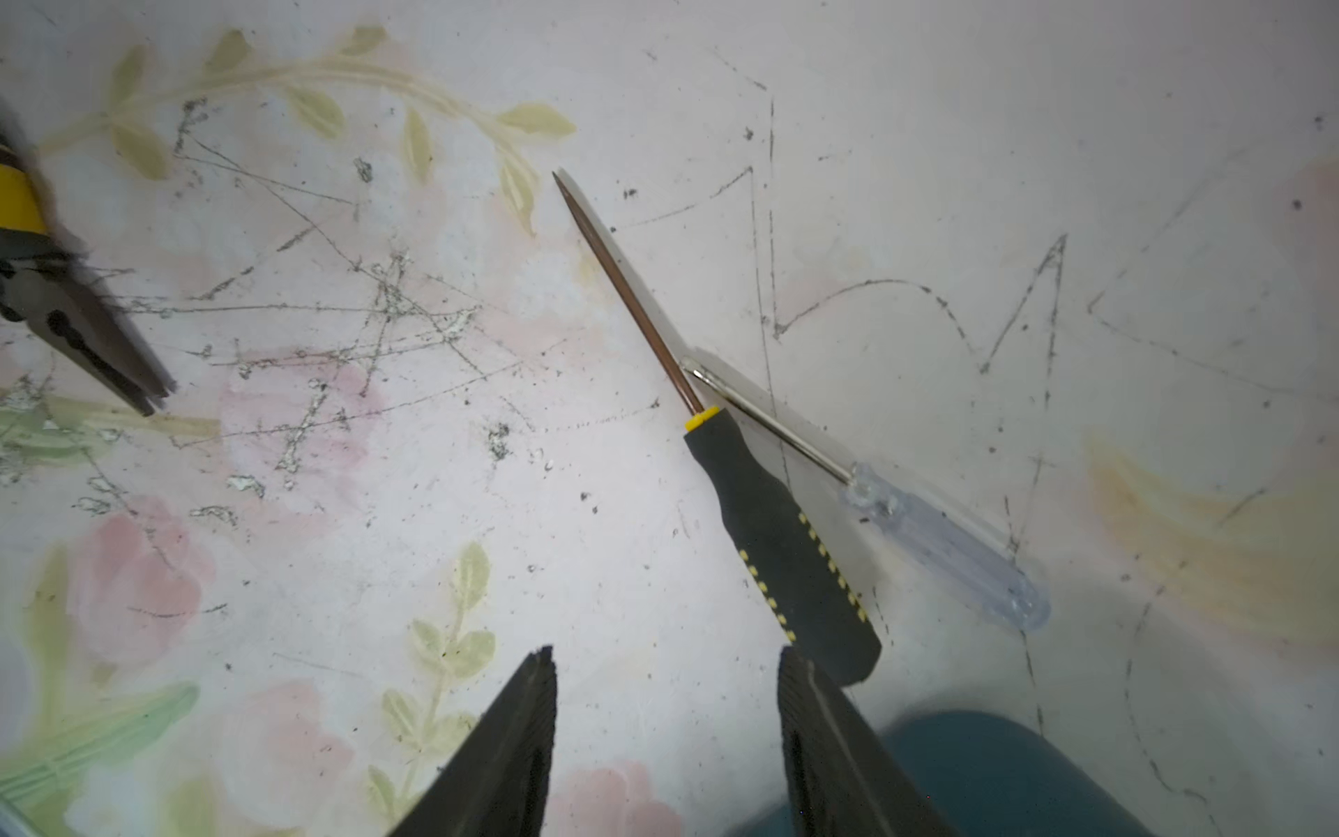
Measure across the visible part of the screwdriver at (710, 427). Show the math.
Physical span: about 19.5 cm
Edges: (562, 171), (858, 681)
Span in pixels = sqrt((858 - 562)^2 + (681 - 171)^2) = 590 px
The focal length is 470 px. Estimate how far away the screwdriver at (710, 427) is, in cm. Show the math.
Distance = focal length * physical span / span in pixels = 470 * 19.5 / 590 = 15.5 cm
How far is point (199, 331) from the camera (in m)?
0.194
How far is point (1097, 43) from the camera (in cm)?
16.0
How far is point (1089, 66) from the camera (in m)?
0.160
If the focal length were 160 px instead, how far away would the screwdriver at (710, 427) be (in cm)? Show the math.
Distance = focal length * physical span / span in pixels = 160 * 19.5 / 590 = 5.3 cm
